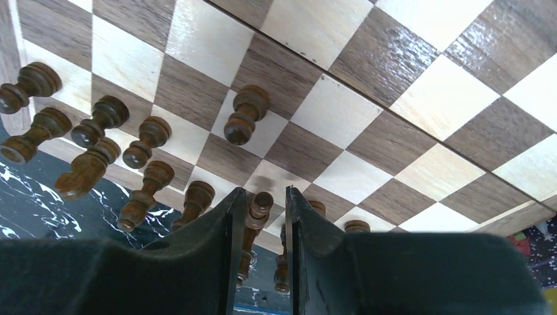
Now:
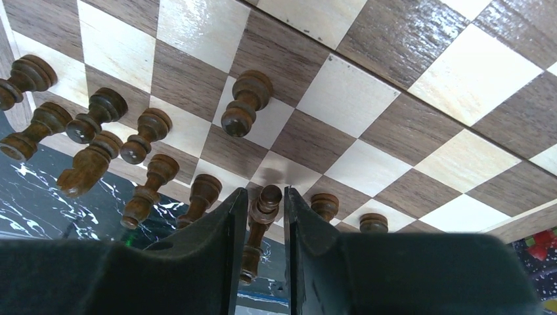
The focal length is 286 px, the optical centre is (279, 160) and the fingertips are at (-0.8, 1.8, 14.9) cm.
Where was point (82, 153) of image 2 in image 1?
[81, 158]
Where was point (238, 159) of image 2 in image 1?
[233, 166]
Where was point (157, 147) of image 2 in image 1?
[154, 154]
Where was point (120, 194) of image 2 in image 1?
[108, 201]
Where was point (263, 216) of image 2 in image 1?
[254, 221]
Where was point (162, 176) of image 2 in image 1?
[159, 182]
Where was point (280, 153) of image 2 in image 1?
[273, 162]
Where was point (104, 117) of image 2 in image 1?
[107, 123]
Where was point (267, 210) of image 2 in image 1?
[259, 216]
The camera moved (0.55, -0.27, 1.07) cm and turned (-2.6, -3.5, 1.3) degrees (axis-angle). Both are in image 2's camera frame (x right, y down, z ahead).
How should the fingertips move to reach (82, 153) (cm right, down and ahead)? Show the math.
In image 1: (81, 158)
Lens distortion: small
Corrected for the turn = (81, 158) rotated by (2.6, 3.5, -1.3) degrees = (106, 149)
Parallax in x = 106 − 82 = 24 px
Pixels from centre = 106 − 279 = -173 px
Depth = (focal length × move right − pixels from centre × move ahead) / parallax = (286 × 0.55 − (-173) × 1.07) / 24 = (157.3 − (-185.11)) / 24 = 342.41 / 24 = 14.3 cm
Right of the camera = (x − centre x) × depth / focal length = (82 − 279) × 14.3 / 286 = -9.9 cm
Down from the camera = (y − centre y) × depth / focal length = (153 − 160) × 14.3 / 286 = -0.4 cm
From the fingertips = (right, down, depth) − fingertips = (-9.9, -0.4, 14.3) − (-0.8, 1.8, 14.9) = (-9.1, -2.2, -0.6) cm
Between the fingers? no
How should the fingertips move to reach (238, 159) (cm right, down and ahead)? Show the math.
In image 1: (233, 166)
Lens distortion: small
Corrected for the turn = (233, 166) rotated by (2.6, 3.5, -1.3) degrees = (251, 154)
Parallax in x = 251 − 238 = 13 px
Pixels from centre = 251 − 279 = -28 px
Depth = (focal length × move right − pixels from centre × move ahead) / parallax = (286 × 0.55 − (-28) × 1.07) / 13 = (157.3 − (-29.96)) / 13 = 187.26 / 13 = 14.4 cm
Right of the camera = (x − centre x) × depth / focal length = (238 − 279) × 14.4 / 286 = -2.1 cm
Down from the camera = (y − centre y) × depth / focal length = (159 − 160) × 14.4 / 286 = -0.1 cm
From the fingertips = (right, down, depth) − fingertips = (-2.1, -0.1, 14.4) − (-0.8, 1.8, 14.9) = (-1.3, -1.9, -0.5) cm
Between the fingers? maybe
